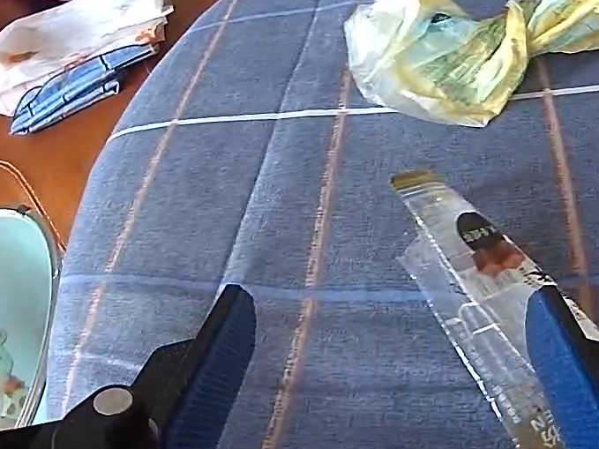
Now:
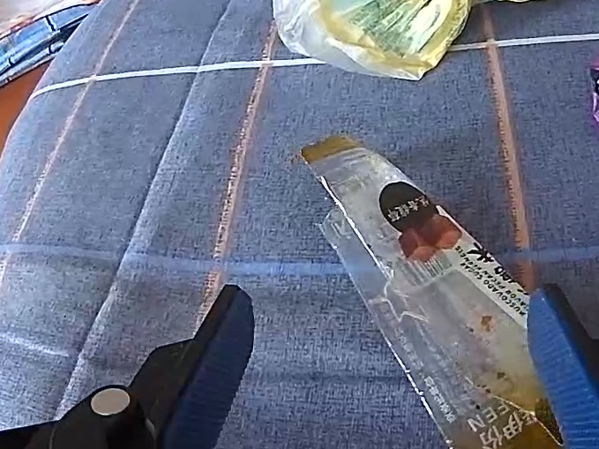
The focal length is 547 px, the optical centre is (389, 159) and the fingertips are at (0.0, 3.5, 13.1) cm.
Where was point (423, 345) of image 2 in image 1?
[492, 359]
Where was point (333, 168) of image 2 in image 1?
[416, 196]
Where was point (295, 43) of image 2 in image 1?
[373, 94]
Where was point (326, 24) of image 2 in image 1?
[401, 77]
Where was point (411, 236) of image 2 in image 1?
[482, 255]
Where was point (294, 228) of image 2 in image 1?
[378, 260]
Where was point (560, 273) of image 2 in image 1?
out of view
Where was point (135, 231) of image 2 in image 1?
[229, 264]
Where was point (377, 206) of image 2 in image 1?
[454, 230]
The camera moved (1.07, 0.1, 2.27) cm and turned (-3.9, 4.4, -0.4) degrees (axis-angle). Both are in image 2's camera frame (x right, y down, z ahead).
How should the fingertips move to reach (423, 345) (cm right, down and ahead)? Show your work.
Same point in image 1: (492, 359)
Lens distortion: too large to triangulate
Depth by eye ≈ 12.2 cm
Right of the camera ≈ 0.8 cm
Down from the camera ≈ 4.3 cm
Offset = (right, down, depth) - fingertips = (0.8, 4.3, 12.2) - (0.0, 3.5, 13.1) = (0.8, 0.8, -0.9) cm
Between the fingers? yes
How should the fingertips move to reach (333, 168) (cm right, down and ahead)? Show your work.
Same point in image 1: (416, 196)
Lens distortion: small
Without the rotation = (416, 196) rotated by (3.9, -4.4, 0.4) degrees = (374, 159)
Disparity in x = 374 - 333 = 41 px
Pixels from centre = 374 - 389 = -15 px
Depth = (focal length · move right - pixels from centre · move ahead) / disparity = (547 · 1.07 - (-15) · 2.27) / 41 = (585.29 - (-34.05)) / 41 = 619.34 / 41 = 15.1 cm
Right of the camera = (x - centre x) · depth / focal length = (333 - 389) · 15.1 / 547 = -1.5 cm
Down from the camera = (y - centre y) · depth / focal length = (168 - 159) · 15.1 / 547 = 0.2 cm
Offset = (right, down, depth) - fingertips = (-1.5, 0.2, 15.1) - (0.0, 3.5, 13.1) = (-1.5, -3.3, 2.0) cm
Between the fingers? no
